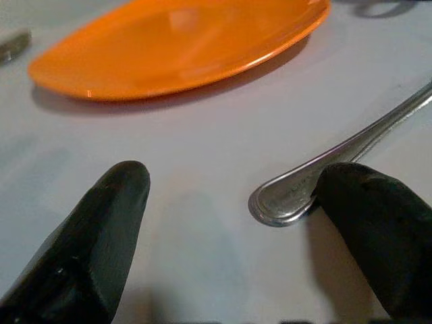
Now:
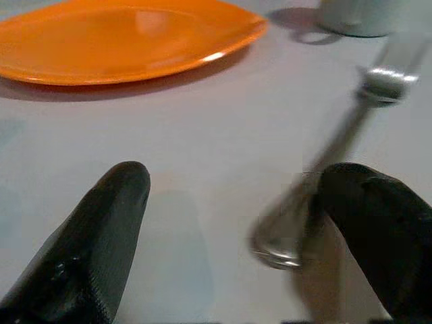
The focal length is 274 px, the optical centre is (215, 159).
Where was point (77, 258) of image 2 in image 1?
on the gripper
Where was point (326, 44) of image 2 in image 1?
[398, 14]
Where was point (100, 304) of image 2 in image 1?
on the gripper
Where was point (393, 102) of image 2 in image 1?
out of view
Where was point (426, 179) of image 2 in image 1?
out of view
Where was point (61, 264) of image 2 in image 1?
on the gripper
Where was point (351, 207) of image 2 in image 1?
on the gripper
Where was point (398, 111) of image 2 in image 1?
out of view
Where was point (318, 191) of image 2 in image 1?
on the gripper
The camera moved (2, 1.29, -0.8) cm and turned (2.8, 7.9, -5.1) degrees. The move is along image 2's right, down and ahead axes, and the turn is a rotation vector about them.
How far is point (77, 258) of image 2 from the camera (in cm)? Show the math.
In image 1: it moves with the camera, so can't triangulate
Estimated depth ≈ 5.8 cm
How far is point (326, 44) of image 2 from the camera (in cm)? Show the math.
In image 1: (398, 14)
Lens distortion: small
Corrected for the turn = (398, 14) rotated by (-2.8, -7.9, 5.1) degrees = (355, 55)
Disparity in x = 355 - 326 = 29 px
Pixels from centre = 355 - 215 = 140 px
Depth = (focal length · move right - pixels from centre · move ahead) / disparity = (274 · 2 - 140 · (-0.8)) / 29 = (548 - (-112)) / 29 = 660 / 29 = 22.8 cm
